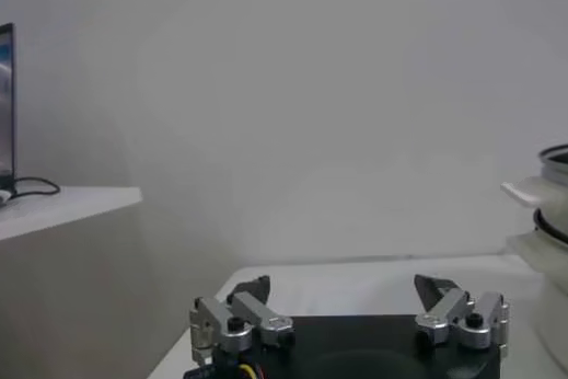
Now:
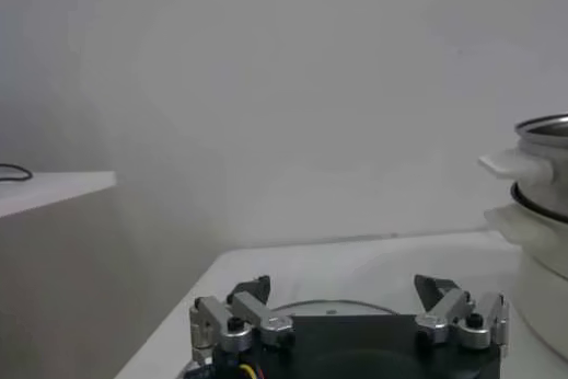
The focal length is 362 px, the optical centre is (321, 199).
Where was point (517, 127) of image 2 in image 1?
[540, 154]
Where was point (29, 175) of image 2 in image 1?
[56, 189]
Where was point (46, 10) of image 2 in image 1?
[79, 31]
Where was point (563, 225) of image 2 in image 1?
out of view
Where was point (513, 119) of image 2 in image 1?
[532, 144]
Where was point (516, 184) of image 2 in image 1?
[538, 211]
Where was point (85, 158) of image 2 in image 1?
[108, 172]
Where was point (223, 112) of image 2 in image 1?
[244, 130]
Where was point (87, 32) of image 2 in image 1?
[116, 52]
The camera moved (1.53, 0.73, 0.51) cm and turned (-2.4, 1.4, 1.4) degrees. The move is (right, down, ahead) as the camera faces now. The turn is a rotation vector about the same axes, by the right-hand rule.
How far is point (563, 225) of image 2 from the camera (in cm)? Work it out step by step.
Same point in image 1: out of view, so can't triangulate
Depth ≈ 30.1 cm
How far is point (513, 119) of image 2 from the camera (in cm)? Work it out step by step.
Same point in image 1: (532, 144)
Lens distortion: small
Without the rotation = (532, 144) rotated by (2.4, -1.4, -1.4) degrees = (520, 124)
Shift in x = 520 − 513 = 7 px, too small to triangulate
Depth ≈ 61.5 cm
